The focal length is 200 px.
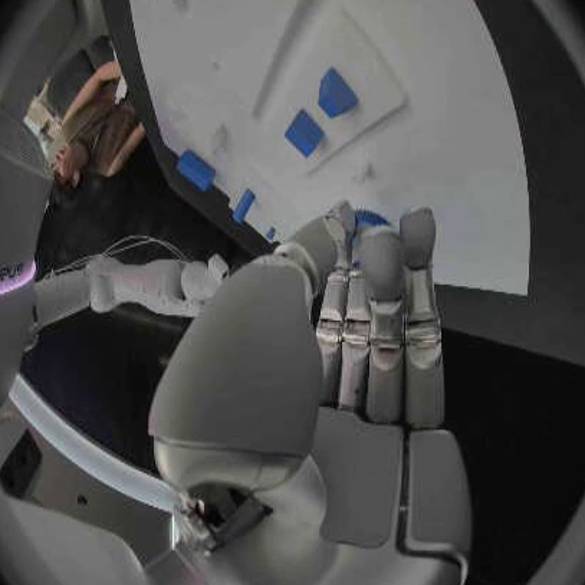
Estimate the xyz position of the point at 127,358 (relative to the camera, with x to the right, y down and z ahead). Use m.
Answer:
(-1.077, 0.343, 0.976)

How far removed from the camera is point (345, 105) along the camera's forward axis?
0.080m

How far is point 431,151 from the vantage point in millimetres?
87

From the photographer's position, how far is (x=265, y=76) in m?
0.098

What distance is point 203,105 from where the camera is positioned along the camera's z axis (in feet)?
0.514

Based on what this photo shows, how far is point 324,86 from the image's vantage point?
78 millimetres

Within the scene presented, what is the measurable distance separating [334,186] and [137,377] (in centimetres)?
148.4

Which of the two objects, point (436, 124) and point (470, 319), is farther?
point (470, 319)

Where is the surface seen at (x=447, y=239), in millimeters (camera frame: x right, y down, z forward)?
(130, -36, 130)

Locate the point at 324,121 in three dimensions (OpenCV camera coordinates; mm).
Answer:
(20, -90, 109)

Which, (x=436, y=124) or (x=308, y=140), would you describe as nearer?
(x=436, y=124)

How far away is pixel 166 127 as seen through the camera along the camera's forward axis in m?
0.236

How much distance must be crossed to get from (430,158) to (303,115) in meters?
0.084

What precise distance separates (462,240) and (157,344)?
1.422 m

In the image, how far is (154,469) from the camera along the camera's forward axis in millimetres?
1143

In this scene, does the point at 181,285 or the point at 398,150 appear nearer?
the point at 398,150

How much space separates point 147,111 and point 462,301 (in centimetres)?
53.4

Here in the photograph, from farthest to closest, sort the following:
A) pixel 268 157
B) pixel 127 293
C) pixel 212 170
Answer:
pixel 127 293 → pixel 212 170 → pixel 268 157

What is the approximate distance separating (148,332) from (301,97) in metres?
1.342

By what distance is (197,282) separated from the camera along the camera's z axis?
454 millimetres

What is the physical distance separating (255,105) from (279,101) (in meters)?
0.023

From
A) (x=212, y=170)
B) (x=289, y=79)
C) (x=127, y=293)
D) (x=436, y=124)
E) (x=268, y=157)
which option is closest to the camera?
(x=436, y=124)

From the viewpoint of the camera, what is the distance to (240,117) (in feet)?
0.502
